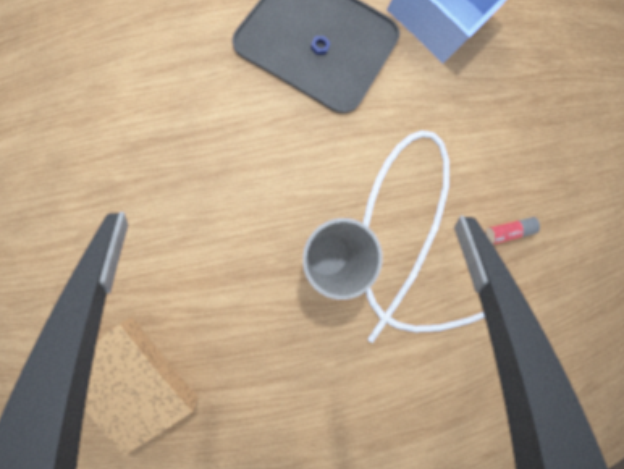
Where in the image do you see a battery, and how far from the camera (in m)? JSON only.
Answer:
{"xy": [513, 230], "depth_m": 0.430}

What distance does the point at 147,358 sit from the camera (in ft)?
1.189

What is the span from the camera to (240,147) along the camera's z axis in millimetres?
414

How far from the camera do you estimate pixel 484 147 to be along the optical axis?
44.9 centimetres

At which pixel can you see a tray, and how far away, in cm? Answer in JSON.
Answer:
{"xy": [306, 18], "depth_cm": 42.2}

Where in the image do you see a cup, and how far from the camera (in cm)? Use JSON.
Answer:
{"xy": [341, 257], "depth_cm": 42.2}

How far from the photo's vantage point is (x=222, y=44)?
412mm

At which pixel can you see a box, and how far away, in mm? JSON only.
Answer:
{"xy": [134, 388], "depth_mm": 357}

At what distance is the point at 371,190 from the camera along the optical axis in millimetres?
430

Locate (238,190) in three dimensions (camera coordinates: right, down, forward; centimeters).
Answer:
(-7.7, -4.7, 41.3)

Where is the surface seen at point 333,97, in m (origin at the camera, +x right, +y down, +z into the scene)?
(0.026, -0.150, 0.424)

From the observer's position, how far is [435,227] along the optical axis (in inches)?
17.02

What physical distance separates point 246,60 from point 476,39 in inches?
11.81

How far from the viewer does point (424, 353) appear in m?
0.436

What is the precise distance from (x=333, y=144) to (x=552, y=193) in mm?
299

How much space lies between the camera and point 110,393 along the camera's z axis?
0.353m
